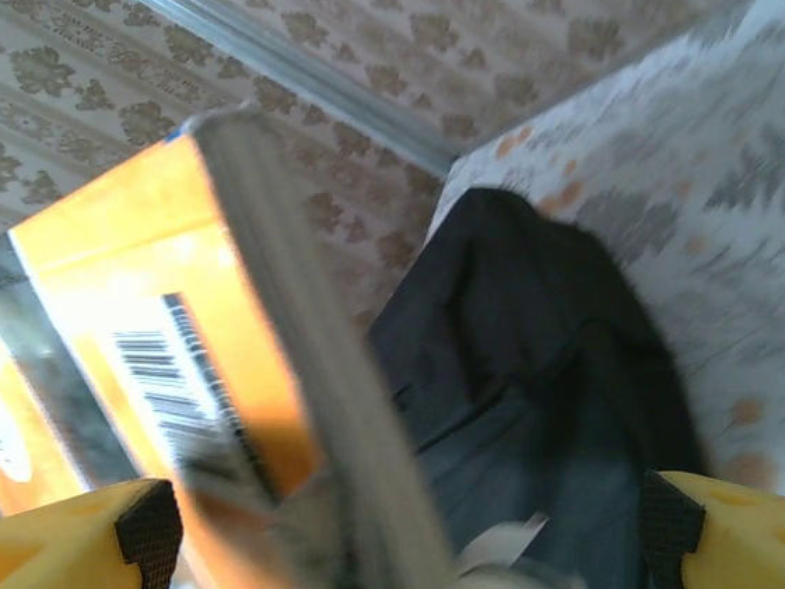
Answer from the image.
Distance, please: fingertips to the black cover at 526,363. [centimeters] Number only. 28.4
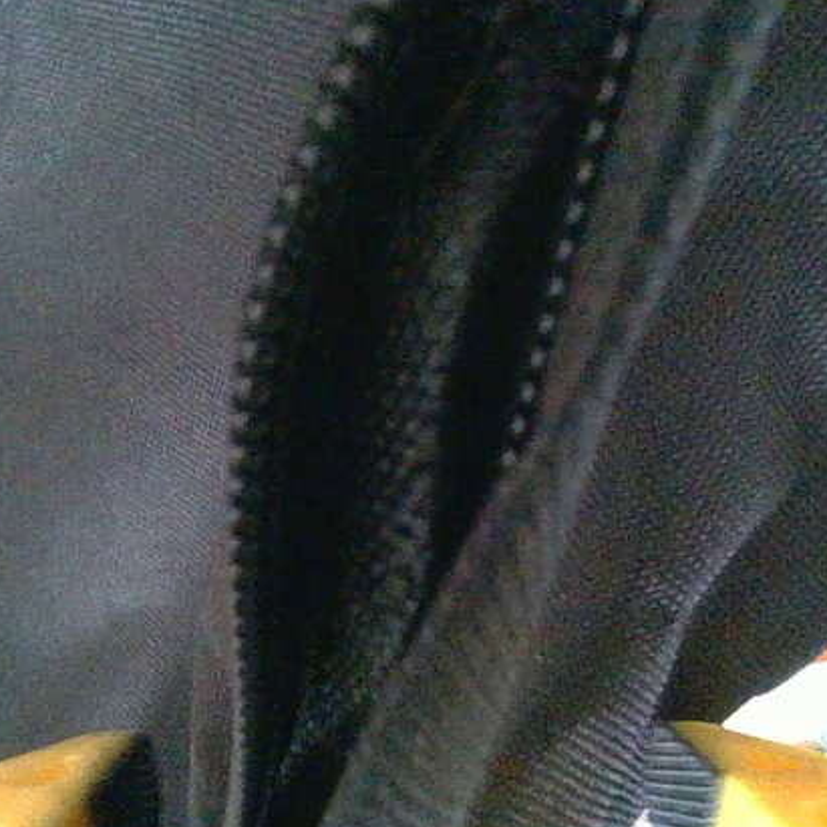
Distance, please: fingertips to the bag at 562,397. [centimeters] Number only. 4.9
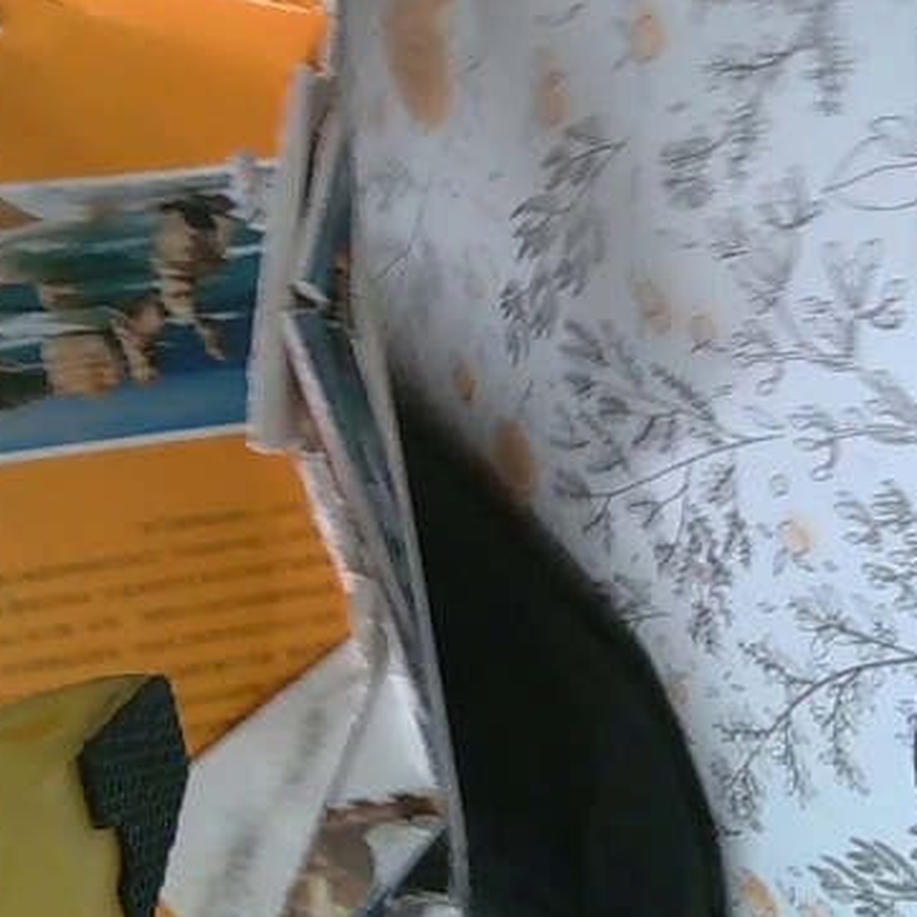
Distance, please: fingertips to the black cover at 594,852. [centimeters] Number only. 24.7
